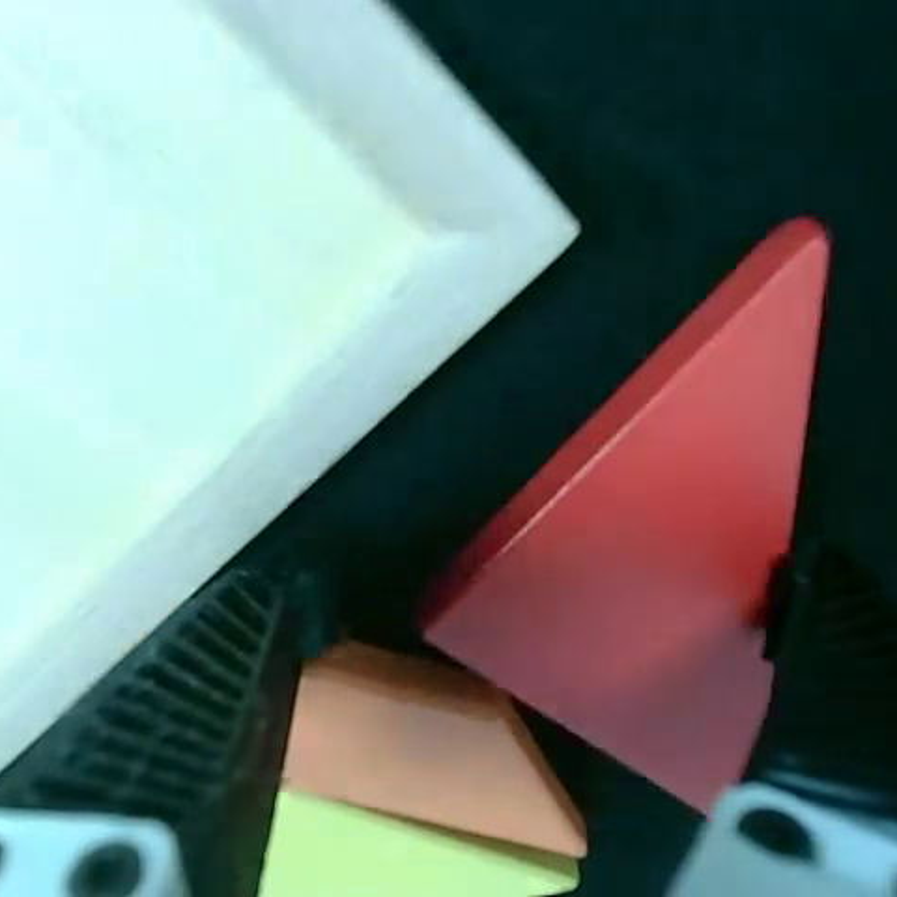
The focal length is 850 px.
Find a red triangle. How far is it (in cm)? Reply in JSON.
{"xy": [653, 559], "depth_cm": 11.9}
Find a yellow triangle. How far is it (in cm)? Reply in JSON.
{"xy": [369, 851], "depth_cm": 13.7}
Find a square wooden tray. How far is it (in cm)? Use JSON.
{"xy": [425, 316], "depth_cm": 10.2}
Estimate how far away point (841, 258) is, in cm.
10.2
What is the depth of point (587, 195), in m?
0.099
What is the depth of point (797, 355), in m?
0.106
